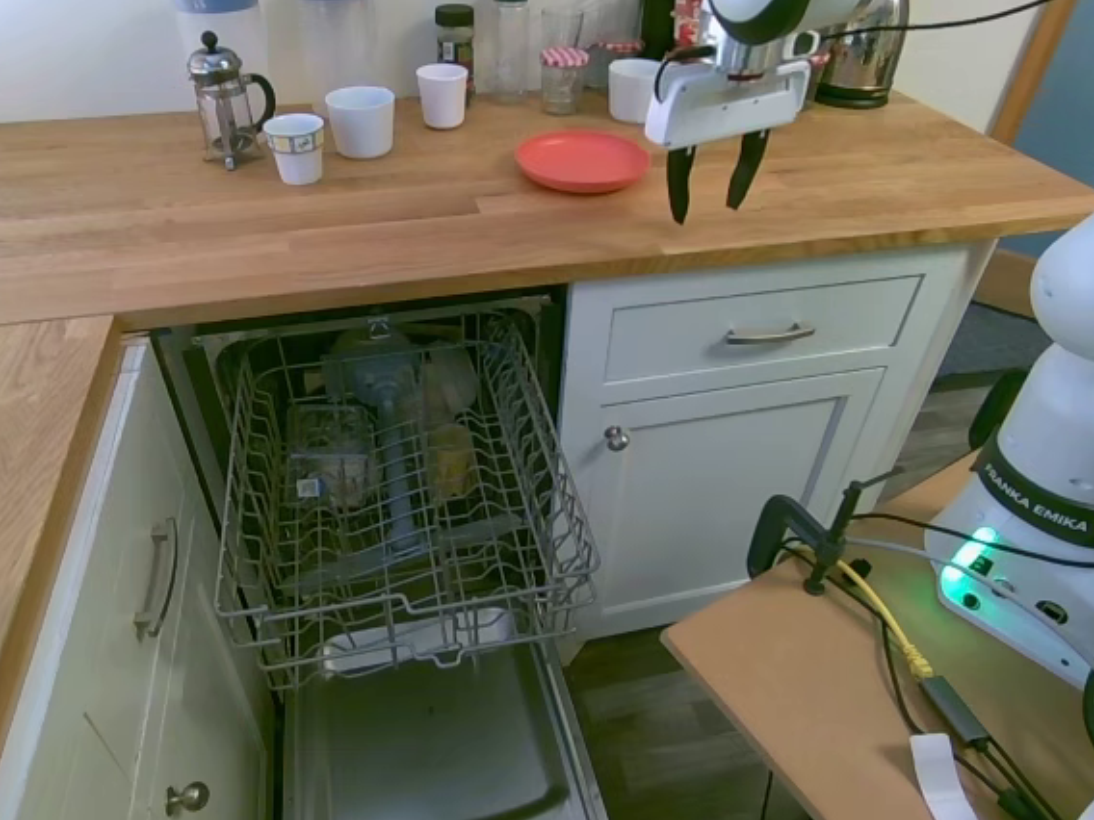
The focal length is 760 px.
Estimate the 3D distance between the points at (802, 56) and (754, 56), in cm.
8.7
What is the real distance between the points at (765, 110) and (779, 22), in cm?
22.2
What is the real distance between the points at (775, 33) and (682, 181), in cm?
22.1
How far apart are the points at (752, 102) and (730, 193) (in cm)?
12.3
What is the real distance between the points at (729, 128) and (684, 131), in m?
0.061
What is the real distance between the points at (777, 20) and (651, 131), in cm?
18.8
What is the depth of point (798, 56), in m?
0.780
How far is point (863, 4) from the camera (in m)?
0.652
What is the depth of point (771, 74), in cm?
79.3
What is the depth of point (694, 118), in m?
0.779
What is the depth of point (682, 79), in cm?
74.6
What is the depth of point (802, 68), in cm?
80.6
